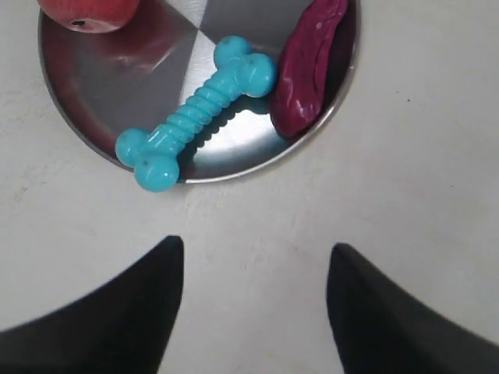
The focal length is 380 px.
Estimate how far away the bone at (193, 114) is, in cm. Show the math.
True size ≈ 12.4 cm
Edges: (134, 172), (256, 53)
Size in pixels = √((256 − 134)² + (172 − 53)²) = 170 px
Distance = focal length × true size / size in pixels = 380 × 12.4 / 170 = 27.7 cm
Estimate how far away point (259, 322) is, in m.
0.29
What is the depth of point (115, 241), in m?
0.31
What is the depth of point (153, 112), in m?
0.32
